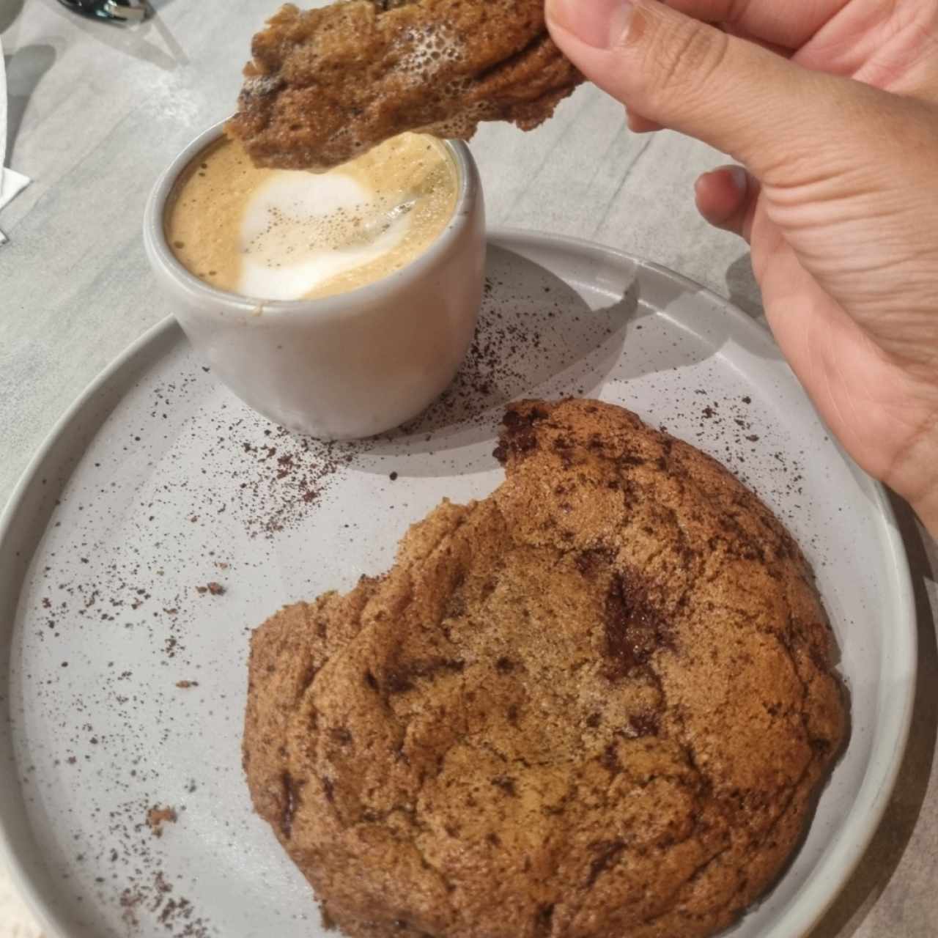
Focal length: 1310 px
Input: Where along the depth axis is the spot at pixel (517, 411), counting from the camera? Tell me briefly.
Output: It's about 345mm away.
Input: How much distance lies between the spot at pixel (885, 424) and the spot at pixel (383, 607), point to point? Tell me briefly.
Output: Close to 129mm.
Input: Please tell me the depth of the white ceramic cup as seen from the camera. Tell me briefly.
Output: Maybe 294mm.
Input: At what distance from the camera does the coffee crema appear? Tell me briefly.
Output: Maybe 318mm.
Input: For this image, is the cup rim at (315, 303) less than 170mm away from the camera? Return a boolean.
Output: false
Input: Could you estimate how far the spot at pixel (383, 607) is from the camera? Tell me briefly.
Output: Around 291mm.
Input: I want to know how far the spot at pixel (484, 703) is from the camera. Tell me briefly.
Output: It's about 279mm away.
